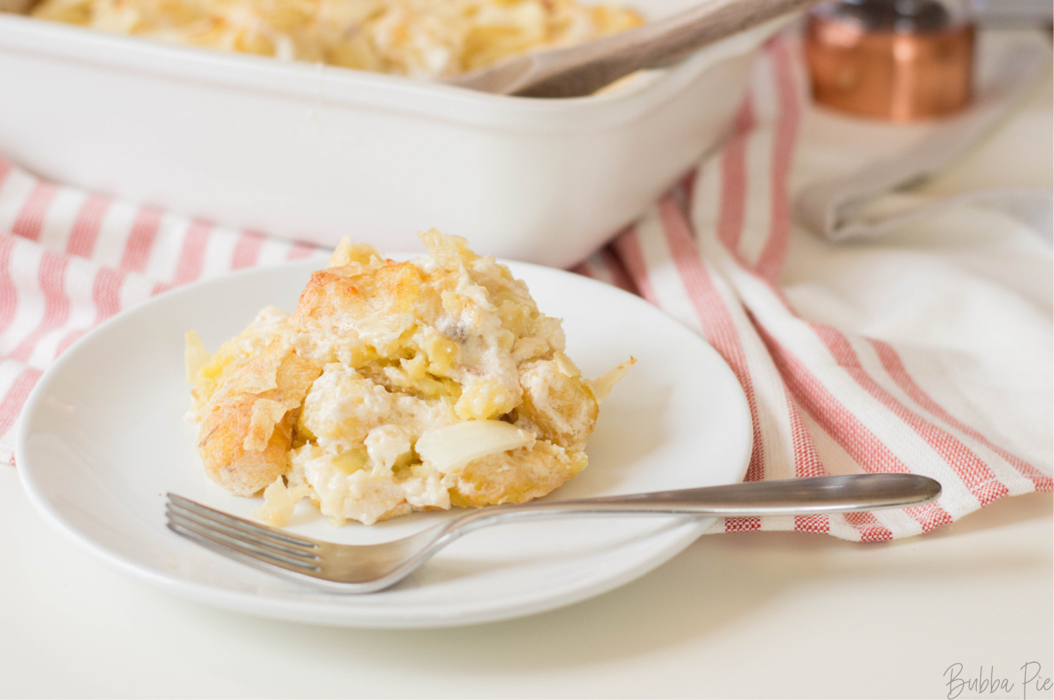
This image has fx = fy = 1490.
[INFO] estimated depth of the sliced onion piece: 37.9 centimeters.
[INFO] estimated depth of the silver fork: 35.8 centimeters.
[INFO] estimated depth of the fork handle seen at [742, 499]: 36.7 centimeters.
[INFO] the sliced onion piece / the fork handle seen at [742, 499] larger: The fork handle.
